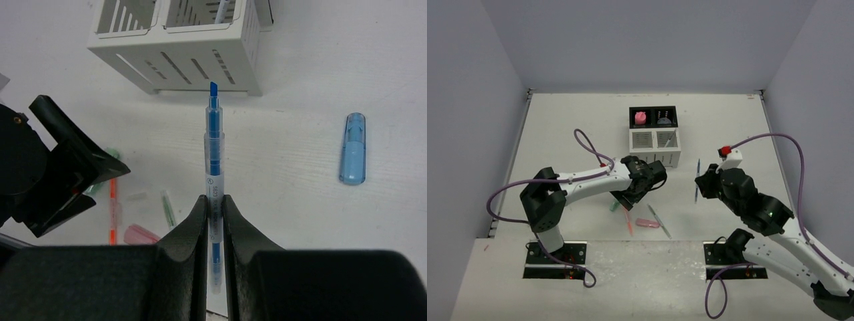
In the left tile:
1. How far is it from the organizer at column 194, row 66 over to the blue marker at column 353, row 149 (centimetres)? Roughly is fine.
Approximately 21 centimetres
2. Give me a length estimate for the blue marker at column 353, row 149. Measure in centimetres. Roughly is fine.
Approximately 9 centimetres
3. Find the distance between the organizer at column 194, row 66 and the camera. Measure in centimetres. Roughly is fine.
Approximately 31 centimetres
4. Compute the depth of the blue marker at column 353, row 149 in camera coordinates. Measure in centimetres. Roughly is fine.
Approximately 30 centimetres
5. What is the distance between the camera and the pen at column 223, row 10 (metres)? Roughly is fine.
Approximately 0.29 metres
